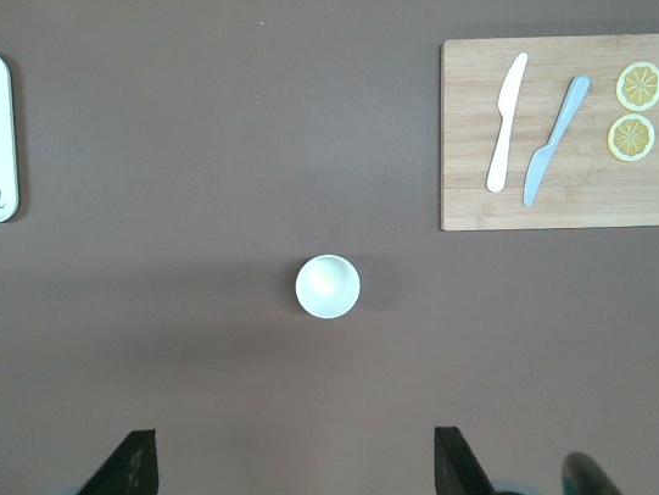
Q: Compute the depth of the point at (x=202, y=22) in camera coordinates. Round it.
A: about 24 in
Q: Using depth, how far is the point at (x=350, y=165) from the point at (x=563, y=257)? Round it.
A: about 12 in
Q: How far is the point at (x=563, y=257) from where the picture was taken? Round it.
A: about 25 in
